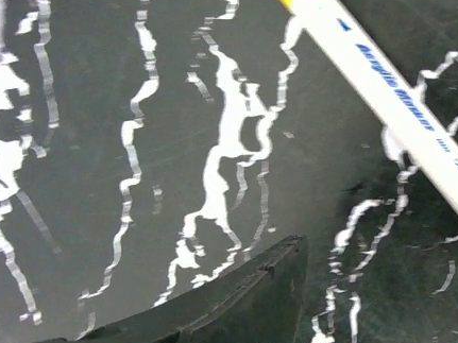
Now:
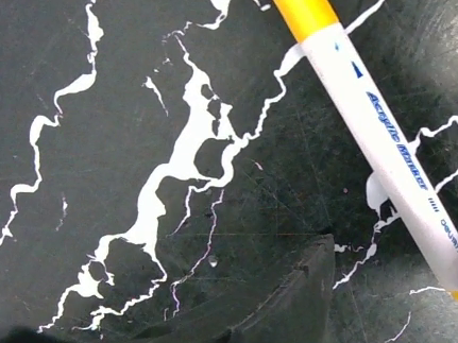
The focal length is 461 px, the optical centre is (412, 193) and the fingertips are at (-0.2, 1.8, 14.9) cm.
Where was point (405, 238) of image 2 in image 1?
[429, 186]
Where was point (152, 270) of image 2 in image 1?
[227, 240]
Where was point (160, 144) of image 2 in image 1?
[211, 129]
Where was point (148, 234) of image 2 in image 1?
[218, 209]
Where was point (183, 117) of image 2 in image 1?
[221, 102]
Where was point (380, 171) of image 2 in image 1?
[385, 121]
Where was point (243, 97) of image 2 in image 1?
[264, 74]
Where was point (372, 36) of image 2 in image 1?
out of view
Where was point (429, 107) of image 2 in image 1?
[426, 49]
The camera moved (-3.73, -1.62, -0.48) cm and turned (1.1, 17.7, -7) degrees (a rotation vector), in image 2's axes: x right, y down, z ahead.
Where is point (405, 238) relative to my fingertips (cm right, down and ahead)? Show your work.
Same point in image 1: (429, 186)
Lens distortion: small
Without the rotation = (429, 186) rotated by (-1.1, -17.7, 7) degrees = (284, 188)
Disparity in x = 284 − 405 = -121 px
Pixels from centre = 284 − 412 = -128 px
Depth = (focal length × move right − pixels from centre × move ahead) ÷ disparity = (461 × (-3.73) − (-128) × (-0.48)) ÷ (-121) = (-1719.53 − 61.44) ÷ (-121) = -1780.97 ÷ (-121) = 14.7 cm
Right of the camera = (x − centre x) × depth ÷ focal length = (405 − 412) × 14.7 ÷ 461 = -0.2 cm
Down from the camera = (y − centre y) × depth ÷ focal length = (238 − 193) × 14.7 ÷ 461 = 1.4 cm
Offset = (right, down, depth) − fingertips = (-0.2, 1.4, 14.7) − (-0.2, 1.8, 14.9) = (0.0, -0.4, -0.2) cm
Would closing now pinch that exact spot? yes
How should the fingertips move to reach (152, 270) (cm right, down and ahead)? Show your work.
Same point in image 1: (227, 240)
Lens distortion: small
Without the rotation = (227, 240) rotated by (-1.1, -17.7, 7) degrees = (24, 222)
Disparity in x = 24 − 152 = -128 px
Pixels from centre = 24 − 412 = -388 px
Depth = (focal length × move right − pixels from centre × move ahead) ÷ disparity = (461 × (-3.73) − (-388) × (-0.48)) ÷ (-128) = (-1719.53 − 186.24) ÷ (-128) = -1905.77 ÷ (-128) = 14.9 cm
Right of the camera = (x − centre x) × depth ÷ focal length = (152 − 412) × 14.9 ÷ 461 = -8.4 cm
Down from the camera = (y − centre y) × depth ÷ focal length = (270 − 193) × 14.9 ÷ 461 = 2.5 cm
Offset = (right, down, depth) − fingertips = (-8.4, 2.5, 14.9) − (-0.2, 1.8, 14.9) = (-8.2, 0.7, 0.0) cm
Would closing now pinch that exact spot? no
